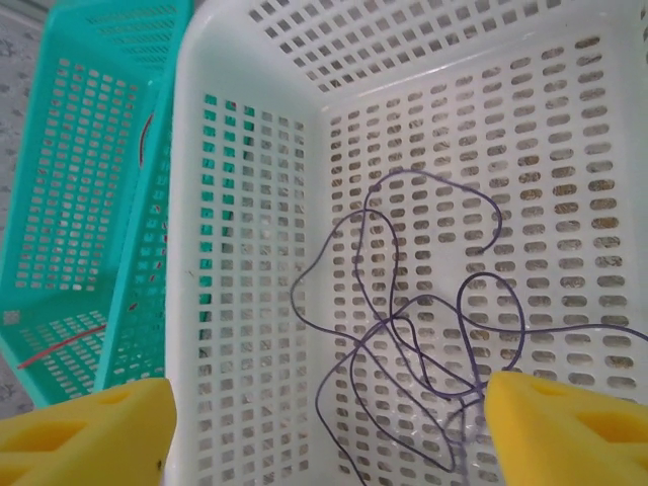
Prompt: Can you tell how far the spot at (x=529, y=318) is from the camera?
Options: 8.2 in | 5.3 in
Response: 8.2 in

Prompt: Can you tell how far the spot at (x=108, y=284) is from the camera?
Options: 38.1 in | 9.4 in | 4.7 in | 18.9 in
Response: 18.9 in

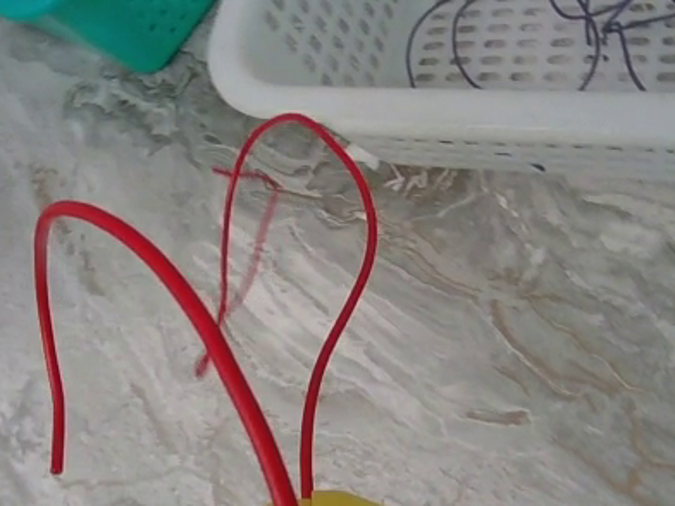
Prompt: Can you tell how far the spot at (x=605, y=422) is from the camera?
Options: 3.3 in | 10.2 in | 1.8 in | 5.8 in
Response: 10.2 in

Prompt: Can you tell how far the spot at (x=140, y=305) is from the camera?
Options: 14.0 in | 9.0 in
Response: 14.0 in

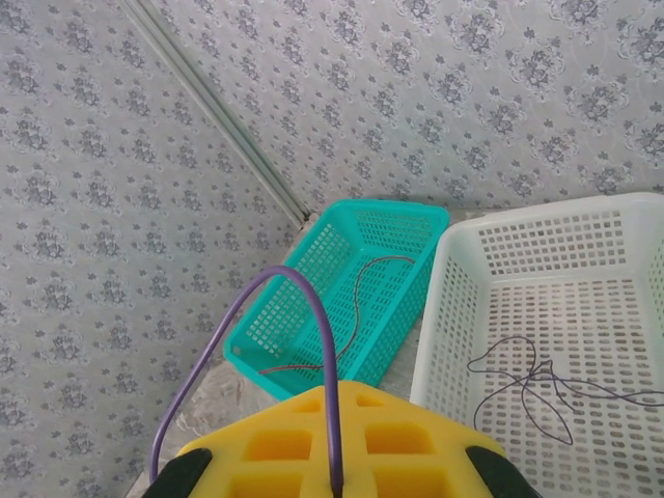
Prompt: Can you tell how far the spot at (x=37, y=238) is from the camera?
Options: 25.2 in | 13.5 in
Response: 25.2 in

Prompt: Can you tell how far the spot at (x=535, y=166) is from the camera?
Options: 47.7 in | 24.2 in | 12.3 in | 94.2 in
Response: 24.2 in

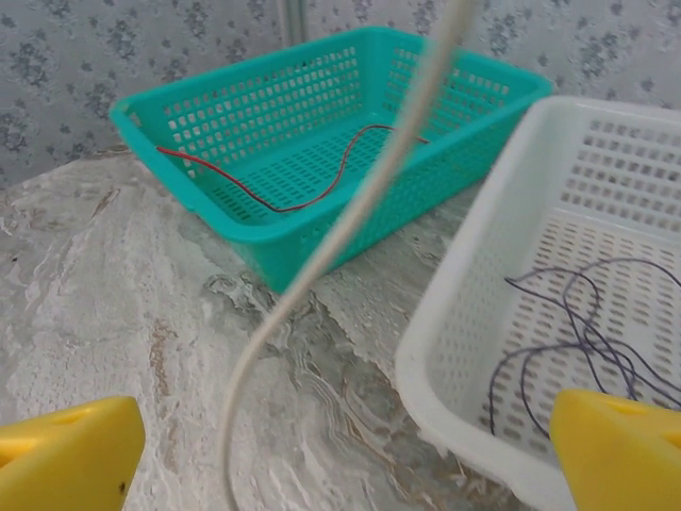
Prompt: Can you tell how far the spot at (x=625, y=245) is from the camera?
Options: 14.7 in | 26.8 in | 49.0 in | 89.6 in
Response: 14.7 in

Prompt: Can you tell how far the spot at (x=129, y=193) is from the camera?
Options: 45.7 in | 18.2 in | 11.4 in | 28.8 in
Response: 18.2 in

